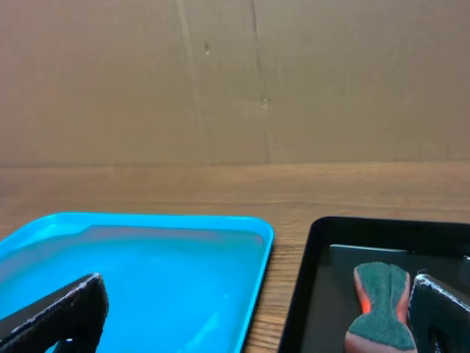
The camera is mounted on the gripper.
Lining the jaws up with the sponge at pixel <378, 333> requires a translation of 9.6 centimeters to the right and 14.7 centimeters down.
The fingertips would come level with the sponge at pixel <378, 333> after a forward move of 10.4 centimeters.
